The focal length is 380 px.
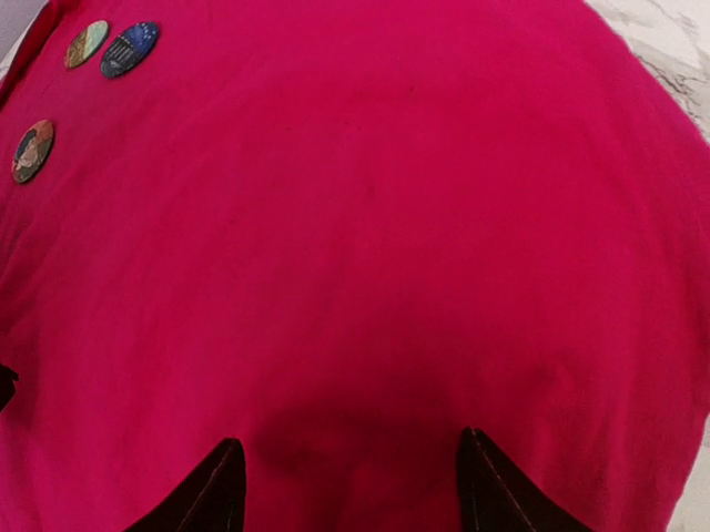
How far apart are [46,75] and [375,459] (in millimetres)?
333

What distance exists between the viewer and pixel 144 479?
0.354 ft

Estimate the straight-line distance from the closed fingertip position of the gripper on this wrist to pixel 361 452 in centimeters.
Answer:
0.3

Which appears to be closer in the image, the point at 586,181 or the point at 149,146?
the point at 586,181

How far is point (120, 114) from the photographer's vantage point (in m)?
0.163

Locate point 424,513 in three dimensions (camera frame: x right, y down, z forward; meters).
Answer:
(0.021, 0.068, 0.087)

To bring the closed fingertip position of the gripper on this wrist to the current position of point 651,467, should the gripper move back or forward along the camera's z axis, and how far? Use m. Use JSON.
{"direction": "back", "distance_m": 0.017}

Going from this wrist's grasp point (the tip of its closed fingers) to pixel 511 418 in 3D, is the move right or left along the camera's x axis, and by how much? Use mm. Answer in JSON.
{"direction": "right", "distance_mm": 43}

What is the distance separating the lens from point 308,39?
0.477 feet

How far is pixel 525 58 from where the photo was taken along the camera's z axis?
4.78 inches

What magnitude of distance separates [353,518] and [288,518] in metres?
0.019

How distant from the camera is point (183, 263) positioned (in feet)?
0.418

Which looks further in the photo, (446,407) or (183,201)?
(183,201)

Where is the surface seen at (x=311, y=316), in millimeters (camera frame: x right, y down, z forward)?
(-10, 15, 109)

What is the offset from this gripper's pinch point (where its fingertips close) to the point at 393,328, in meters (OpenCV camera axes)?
(0.012, -0.034, 0.009)

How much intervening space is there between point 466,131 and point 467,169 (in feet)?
0.047

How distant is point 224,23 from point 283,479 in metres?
0.201

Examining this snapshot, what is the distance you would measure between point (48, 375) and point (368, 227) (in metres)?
0.154

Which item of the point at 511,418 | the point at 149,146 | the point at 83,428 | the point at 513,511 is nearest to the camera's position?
the point at 513,511

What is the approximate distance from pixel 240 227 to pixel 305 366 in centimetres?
5.1

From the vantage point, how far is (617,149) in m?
0.102

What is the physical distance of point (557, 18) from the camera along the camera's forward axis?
124 millimetres

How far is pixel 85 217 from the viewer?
0.148 m

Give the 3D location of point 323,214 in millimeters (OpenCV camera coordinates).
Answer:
(-7, -15, 118)

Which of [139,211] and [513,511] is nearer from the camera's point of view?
[513,511]

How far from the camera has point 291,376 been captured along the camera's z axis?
0.105 meters

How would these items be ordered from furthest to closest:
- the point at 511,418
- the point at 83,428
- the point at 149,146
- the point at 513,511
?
the point at 149,146
the point at 83,428
the point at 511,418
the point at 513,511
